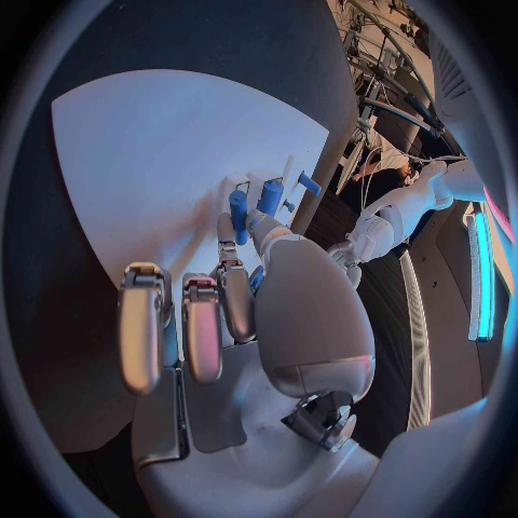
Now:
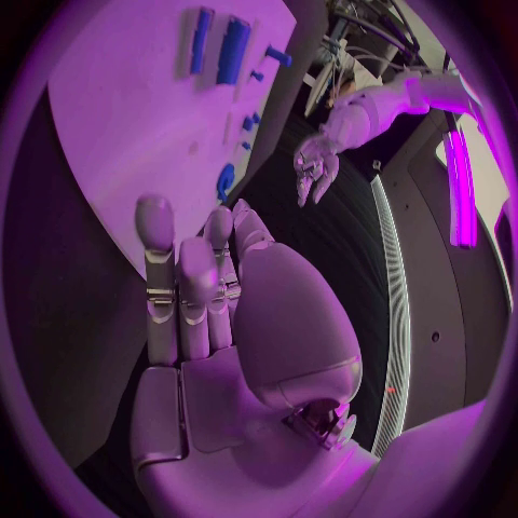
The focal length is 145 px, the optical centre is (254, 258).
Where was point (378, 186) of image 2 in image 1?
[407, 261]
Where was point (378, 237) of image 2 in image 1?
[404, 318]
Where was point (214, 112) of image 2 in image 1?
[249, 243]
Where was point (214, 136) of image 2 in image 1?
[247, 258]
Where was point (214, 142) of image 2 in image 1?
[247, 261]
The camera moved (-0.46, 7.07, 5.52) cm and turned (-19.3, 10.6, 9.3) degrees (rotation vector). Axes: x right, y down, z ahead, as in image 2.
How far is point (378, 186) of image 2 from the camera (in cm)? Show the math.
Match in image 1: (407, 261)
Lens distortion: too large to triangulate
Depth ≈ 216.1 cm
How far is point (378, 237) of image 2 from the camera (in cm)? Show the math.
Match in image 1: (404, 318)
Lens distortion: too large to triangulate
Depth ≈ 166.0 cm
